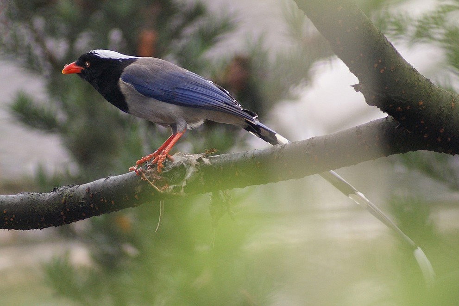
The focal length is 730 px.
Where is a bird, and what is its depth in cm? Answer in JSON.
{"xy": [190, 110], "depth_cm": 103.1}
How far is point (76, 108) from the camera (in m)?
1.443
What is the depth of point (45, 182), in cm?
137.3
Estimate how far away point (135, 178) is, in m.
0.792
